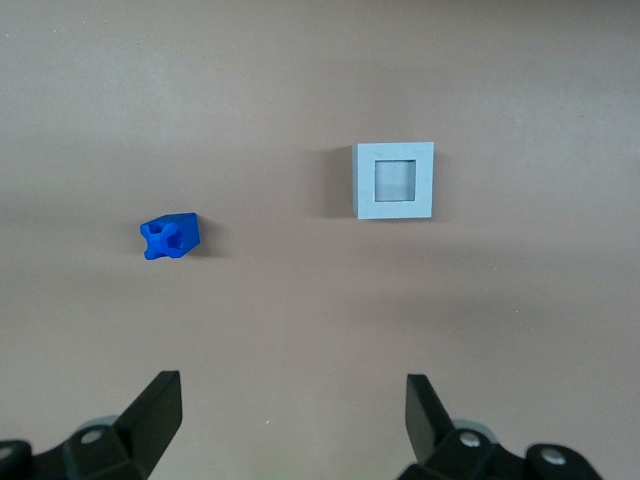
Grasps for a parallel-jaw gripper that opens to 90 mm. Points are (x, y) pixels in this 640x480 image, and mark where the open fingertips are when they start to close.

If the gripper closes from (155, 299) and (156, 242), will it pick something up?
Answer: No

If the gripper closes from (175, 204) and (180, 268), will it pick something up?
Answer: Yes

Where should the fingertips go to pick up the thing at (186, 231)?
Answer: [[167, 207], [167, 267]]

